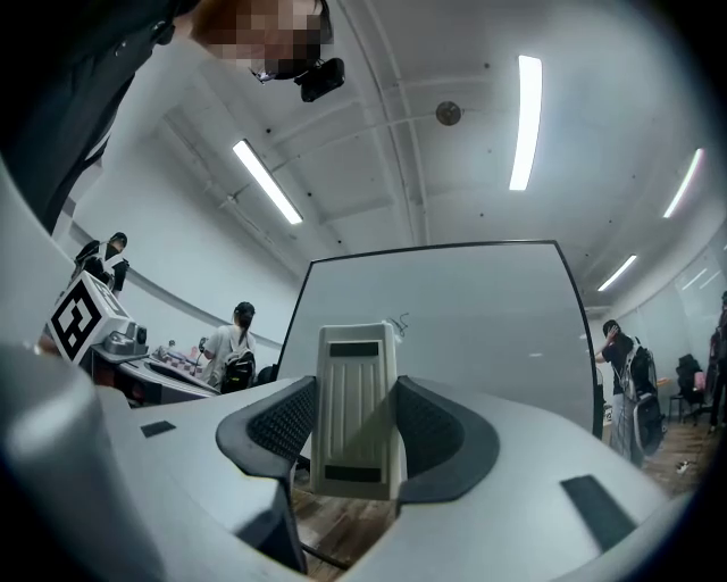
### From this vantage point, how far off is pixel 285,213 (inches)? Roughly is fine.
~79 inches

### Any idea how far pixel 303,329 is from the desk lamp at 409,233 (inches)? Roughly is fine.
not visible

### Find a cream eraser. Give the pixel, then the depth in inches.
358,415, 3 inches

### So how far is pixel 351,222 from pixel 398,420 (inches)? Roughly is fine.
~117 inches

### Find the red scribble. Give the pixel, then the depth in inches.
not in the image

